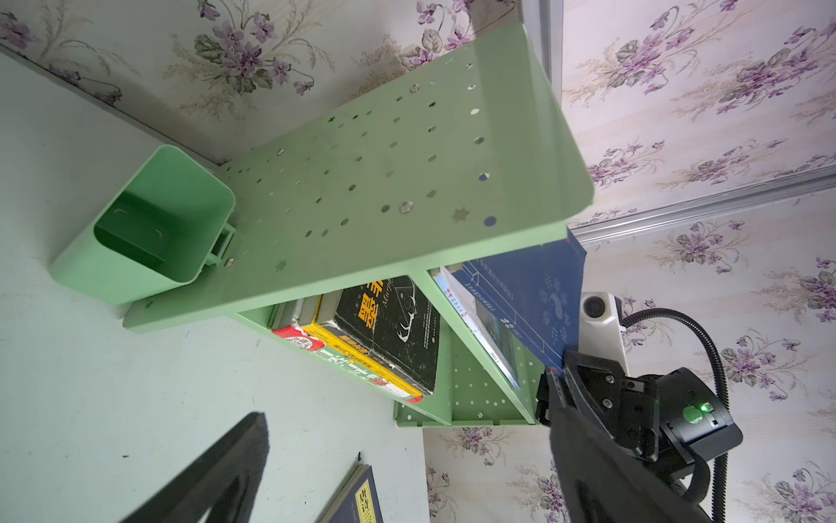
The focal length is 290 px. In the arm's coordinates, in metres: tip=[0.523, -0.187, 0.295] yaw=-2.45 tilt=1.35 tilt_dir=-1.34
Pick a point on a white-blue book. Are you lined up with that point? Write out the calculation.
White-blue book: at (477, 320)
Where the gripper would land if it went straight down: (35, 454)
Error right in the image: about 0.108 m
Error up in the image: about 0.075 m
Image right, in the arm's axes = (cos(yaw), sin(yaw)) = (cos(-2.45), sin(-2.45)) = (-0.770, -0.638)
Image up, in the arm's axes = (-sin(yaw), cos(yaw)) = (0.638, -0.770)
Move = error right * image right + error up * image up = 0.108 * (-0.770, -0.638) + 0.075 * (0.638, -0.770) = (-0.035, -0.127) m
New position = tip + move = (0.523, -0.187) + (-0.035, -0.127) = (0.488, -0.314) m
Distance to move = sqrt((-0.035)^2 + (-0.127)^2) = 0.132 m
Lined up (within 0.02 m)? 0.132 >= 0.02, so no
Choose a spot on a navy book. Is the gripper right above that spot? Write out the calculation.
Navy book: at (527, 284)
Where the gripper would land if it went straight down: (35, 454)
Error right in the image: about 0.135 m
Error up in the image: about 0.106 m
Image right, in the arm's axes = (cos(yaw), sin(yaw)) = (cos(-2.45), sin(-2.45)) = (-0.770, -0.638)
Image up, in the arm's axes = (-sin(yaw), cos(yaw)) = (0.638, -0.770)
Move = error right * image right + error up * image up = 0.135 * (-0.770, -0.638) + 0.106 * (0.638, -0.770) = (-0.036, -0.168) m
New position = tip + move = (0.523, -0.187) + (-0.036, -0.168) = (0.487, -0.355) m
Distance to move = sqrt((-0.036)^2 + (-0.168)^2) = 0.172 m
Lined up (within 0.02 m)? 0.172 >= 0.02, so no
